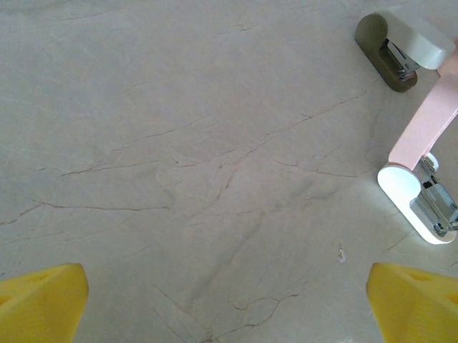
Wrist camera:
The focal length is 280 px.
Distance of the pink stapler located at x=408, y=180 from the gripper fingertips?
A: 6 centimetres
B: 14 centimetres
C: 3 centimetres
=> B
